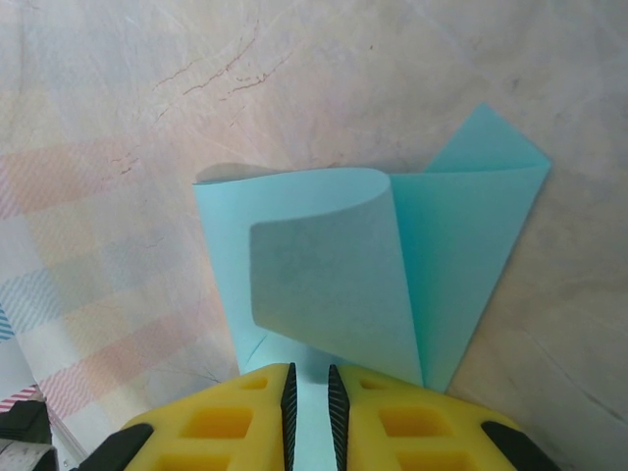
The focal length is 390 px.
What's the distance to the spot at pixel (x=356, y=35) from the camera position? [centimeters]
about 6.0 cm
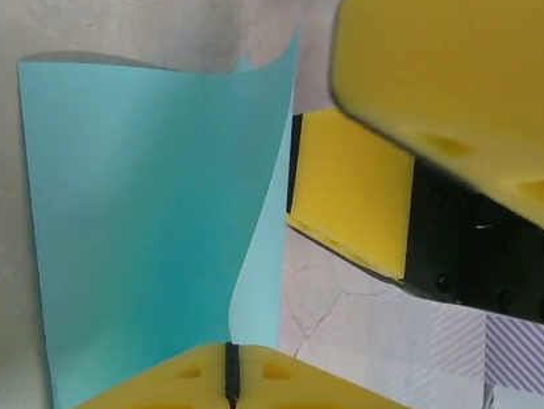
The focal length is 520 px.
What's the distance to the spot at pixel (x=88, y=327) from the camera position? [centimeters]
about 10.5 cm
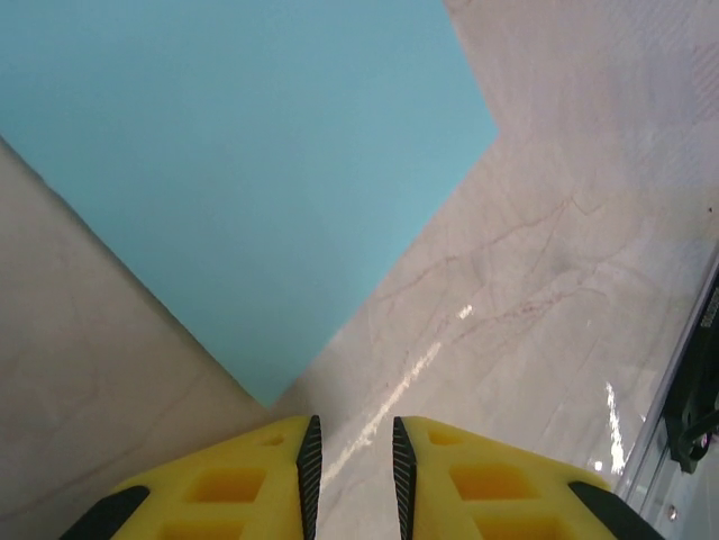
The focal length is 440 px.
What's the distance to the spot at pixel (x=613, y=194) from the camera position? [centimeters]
about 19.4 cm
